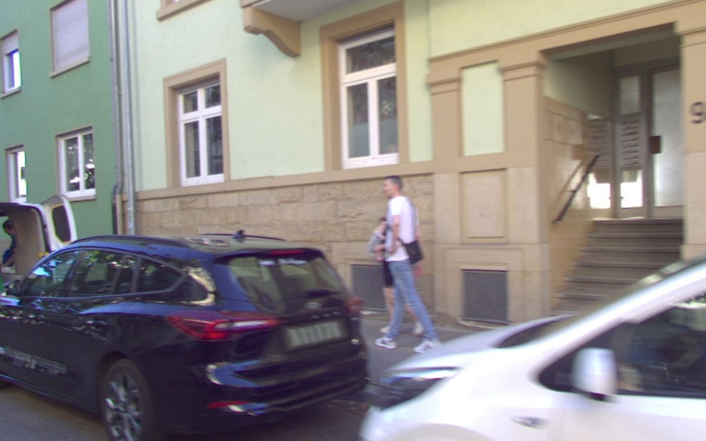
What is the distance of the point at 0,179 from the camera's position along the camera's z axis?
16.1 metres

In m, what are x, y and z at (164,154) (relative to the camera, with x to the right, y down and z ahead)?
(-3.57, -1.22, 10.99)

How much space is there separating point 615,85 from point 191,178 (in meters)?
7.29

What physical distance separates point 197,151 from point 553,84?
6.97 m

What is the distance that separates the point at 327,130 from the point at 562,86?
3163 millimetres

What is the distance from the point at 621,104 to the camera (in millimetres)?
8888

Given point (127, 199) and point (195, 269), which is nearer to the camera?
point (195, 269)

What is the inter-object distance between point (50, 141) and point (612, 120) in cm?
1243

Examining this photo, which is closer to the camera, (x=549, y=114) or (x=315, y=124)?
(x=549, y=114)

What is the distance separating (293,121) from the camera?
888cm

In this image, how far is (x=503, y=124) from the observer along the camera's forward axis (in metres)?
6.75

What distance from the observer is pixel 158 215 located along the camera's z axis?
36.5 feet

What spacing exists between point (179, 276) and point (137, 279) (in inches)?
19.5

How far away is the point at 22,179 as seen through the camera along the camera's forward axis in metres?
15.2

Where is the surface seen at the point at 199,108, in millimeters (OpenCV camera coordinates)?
(-2817, -1997, 10688)

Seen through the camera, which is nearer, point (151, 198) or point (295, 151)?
point (295, 151)

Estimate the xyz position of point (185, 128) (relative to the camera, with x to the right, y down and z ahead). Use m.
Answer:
(-3.20, -1.70, 11.07)

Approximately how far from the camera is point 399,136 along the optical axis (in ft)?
25.0

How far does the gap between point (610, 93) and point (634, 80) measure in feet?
1.18

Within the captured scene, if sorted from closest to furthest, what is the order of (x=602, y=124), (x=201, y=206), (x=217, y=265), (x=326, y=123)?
(x=217, y=265) → (x=326, y=123) → (x=602, y=124) → (x=201, y=206)

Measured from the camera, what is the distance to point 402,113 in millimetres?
7605

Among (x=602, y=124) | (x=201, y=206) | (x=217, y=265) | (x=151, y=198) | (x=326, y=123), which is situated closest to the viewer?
(x=217, y=265)

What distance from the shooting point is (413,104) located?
754 centimetres
